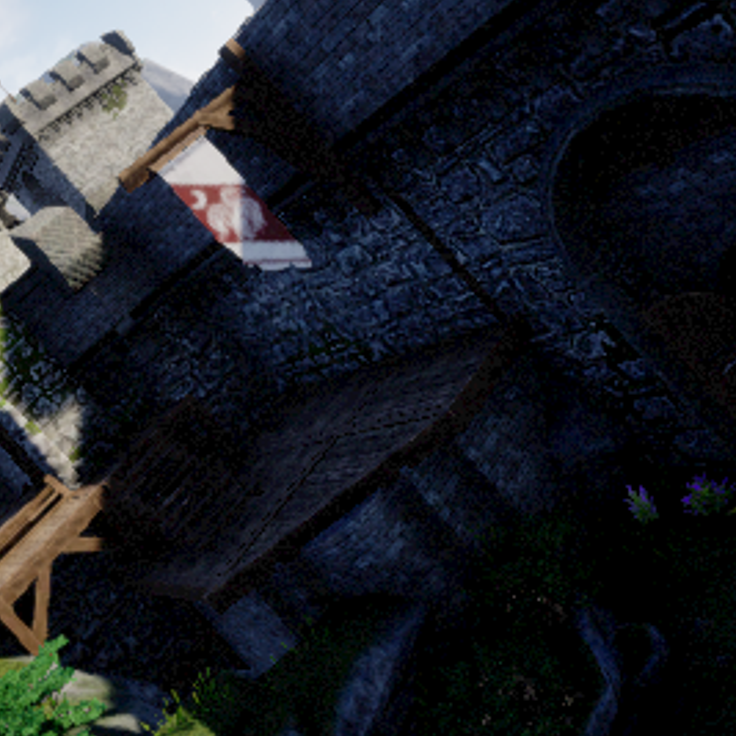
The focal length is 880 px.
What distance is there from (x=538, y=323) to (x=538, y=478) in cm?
260

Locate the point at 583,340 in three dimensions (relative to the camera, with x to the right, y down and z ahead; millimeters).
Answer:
(3558, -613, 15829)

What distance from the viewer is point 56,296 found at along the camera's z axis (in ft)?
72.4

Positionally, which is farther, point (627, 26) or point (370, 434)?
point (370, 434)

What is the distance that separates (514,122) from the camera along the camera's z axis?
43.0ft

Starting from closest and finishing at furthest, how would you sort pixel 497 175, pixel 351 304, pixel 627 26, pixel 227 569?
pixel 627 26 → pixel 497 175 → pixel 227 569 → pixel 351 304

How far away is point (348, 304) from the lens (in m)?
19.4

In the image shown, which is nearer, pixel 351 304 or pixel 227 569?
pixel 227 569

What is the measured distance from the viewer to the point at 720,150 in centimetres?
1271

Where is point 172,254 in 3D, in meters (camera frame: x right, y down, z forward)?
(-4.96, -2.86, 21.77)

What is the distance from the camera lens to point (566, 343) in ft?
53.0

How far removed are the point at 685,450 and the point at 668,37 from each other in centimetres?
785

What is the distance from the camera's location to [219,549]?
17.9 meters

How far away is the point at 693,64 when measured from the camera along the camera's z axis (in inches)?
424

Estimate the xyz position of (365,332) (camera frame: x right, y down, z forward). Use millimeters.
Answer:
(-130, -897, 19801)

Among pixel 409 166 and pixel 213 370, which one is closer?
pixel 409 166

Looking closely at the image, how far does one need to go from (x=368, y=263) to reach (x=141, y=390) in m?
8.57

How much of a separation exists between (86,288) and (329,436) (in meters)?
7.95

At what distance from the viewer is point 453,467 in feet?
52.1

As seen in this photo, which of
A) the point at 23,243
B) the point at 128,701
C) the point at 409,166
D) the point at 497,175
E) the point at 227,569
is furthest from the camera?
the point at 23,243

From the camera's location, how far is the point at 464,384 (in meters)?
15.4

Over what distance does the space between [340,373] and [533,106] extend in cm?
1035

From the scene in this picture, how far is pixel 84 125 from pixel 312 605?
161 ft
